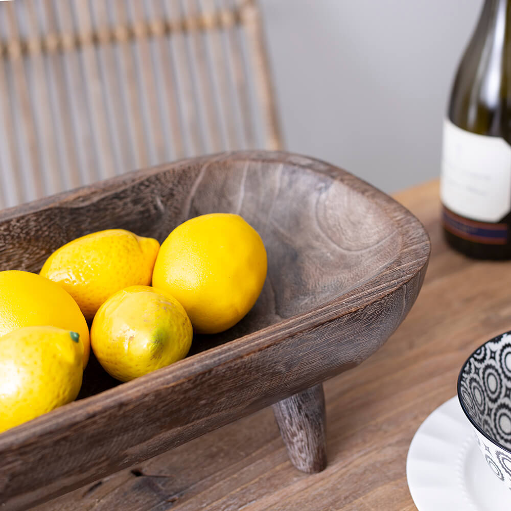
Not the length, the width: how wide is the lemon with green tip near (139, 332)? Reply in plain English.

The true width of the lemon with green tip near (139, 332) is 0.055 meters.

Not the length, the width: how wide is the bowl's wooden leg? Reply in plain English.

The true width of the bowl's wooden leg is 0.026 meters.

Not the length, the width: how wide is the yellow lemon near (213, 269)? Reply in plain English.

The true width of the yellow lemon near (213, 269) is 0.067 meters.

length the bowl's wooden leg please
Reply in plain English.

In real life, the bowl's wooden leg is about 0.048 meters long.

